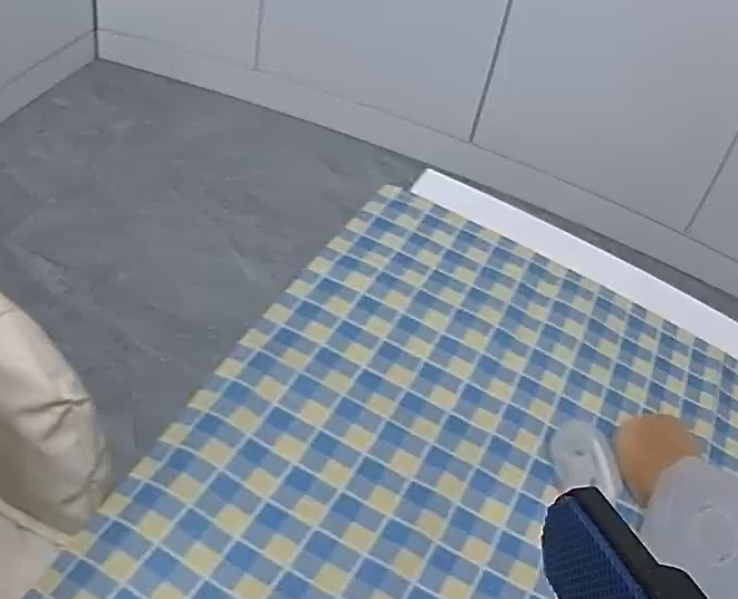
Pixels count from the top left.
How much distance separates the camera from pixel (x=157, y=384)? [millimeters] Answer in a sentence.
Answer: The distance between the lens and pixel (x=157, y=384) is 926 millimeters.
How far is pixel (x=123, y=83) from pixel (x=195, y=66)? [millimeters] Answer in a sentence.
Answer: The Euclidean distance from pixel (x=123, y=83) to pixel (x=195, y=66) measures 175 millimeters.
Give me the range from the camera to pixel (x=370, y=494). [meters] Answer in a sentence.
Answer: Along the camera's viewing axis, pixel (x=370, y=494) is 0.36 meters out.
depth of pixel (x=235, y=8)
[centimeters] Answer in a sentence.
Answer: The range from the camera to pixel (x=235, y=8) is 130 centimeters.
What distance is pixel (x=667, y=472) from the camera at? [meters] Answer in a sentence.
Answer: The estimated depth of pixel (x=667, y=472) from the camera is 0.37 meters.
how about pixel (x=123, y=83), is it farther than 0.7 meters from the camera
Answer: Yes.
